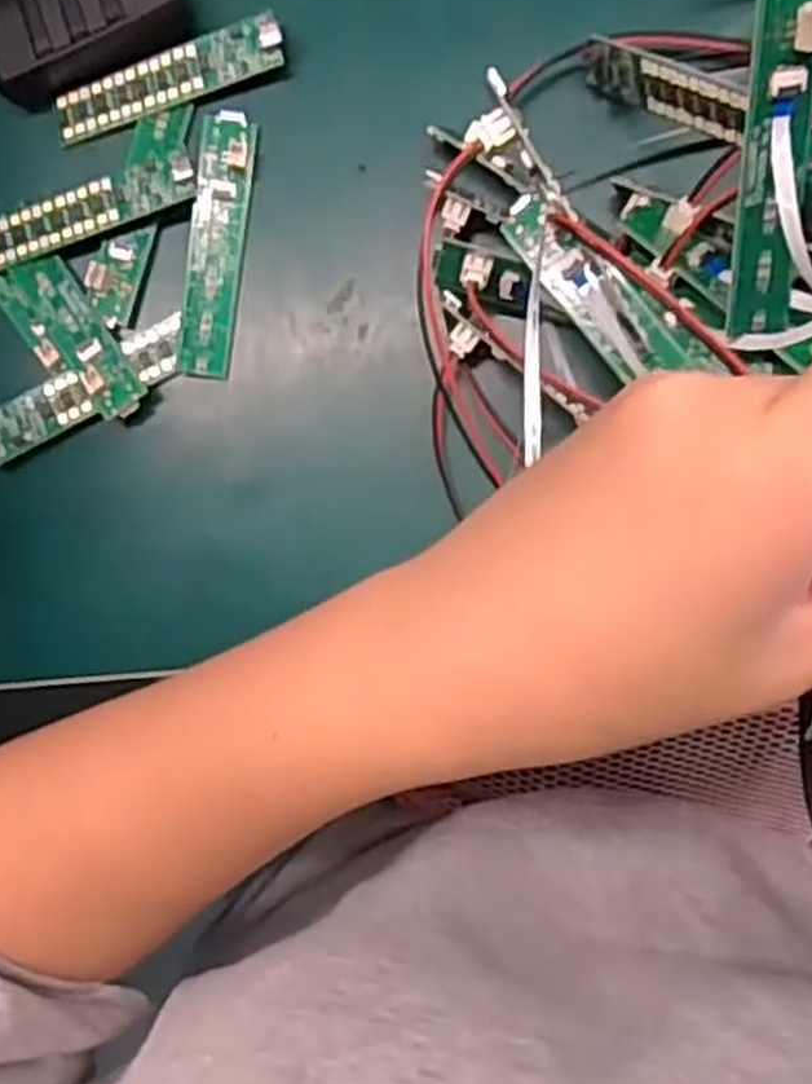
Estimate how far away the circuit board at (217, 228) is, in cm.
33.2
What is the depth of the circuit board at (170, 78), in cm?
32.8
